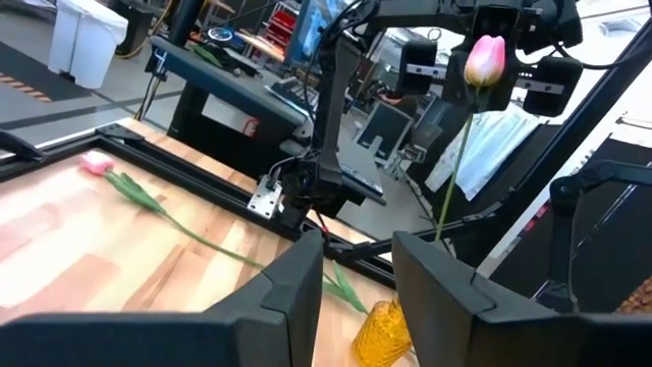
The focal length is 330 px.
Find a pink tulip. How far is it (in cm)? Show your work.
Position in the image: (485, 61)
Edge pixels: (482, 86), (488, 36)
Apparent span = sqrt((488 - 482)^2 + (86 - 36)^2) = 50 px
Real span ≈ 5.0 cm
Distance from the camera = focal length * real span / apparent span = 330 * 5.0 / 50 = 33.0 cm
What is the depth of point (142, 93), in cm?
315.4
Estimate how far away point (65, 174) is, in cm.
47.4
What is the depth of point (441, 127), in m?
5.403
